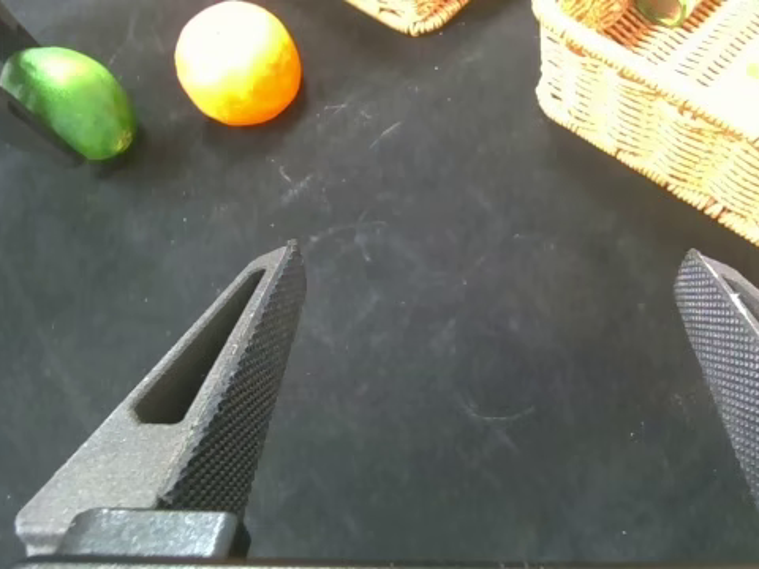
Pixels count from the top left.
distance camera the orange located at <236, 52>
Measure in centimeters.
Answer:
The depth is 30.0cm.
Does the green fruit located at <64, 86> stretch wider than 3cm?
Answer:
Yes.
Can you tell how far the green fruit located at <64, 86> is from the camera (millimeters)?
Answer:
That's 313mm.
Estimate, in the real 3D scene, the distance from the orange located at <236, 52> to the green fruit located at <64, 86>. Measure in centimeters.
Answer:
Looks like 11.4cm.
